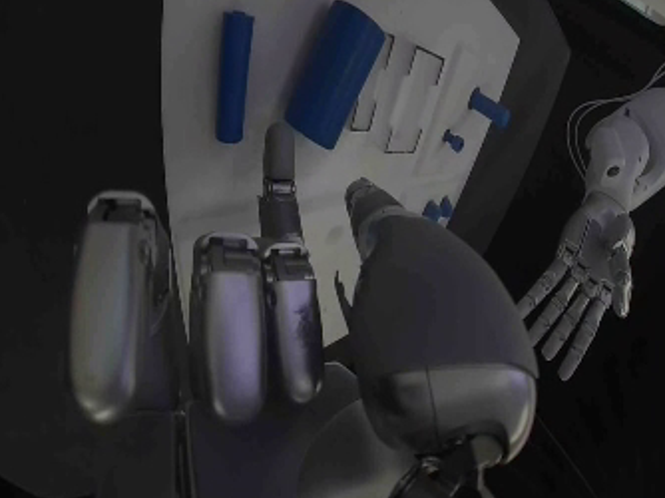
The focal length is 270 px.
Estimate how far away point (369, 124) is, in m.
0.18
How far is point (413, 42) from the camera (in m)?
0.17
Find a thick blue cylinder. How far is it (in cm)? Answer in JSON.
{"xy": [347, 48], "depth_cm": 12.1}
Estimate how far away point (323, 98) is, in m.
0.13
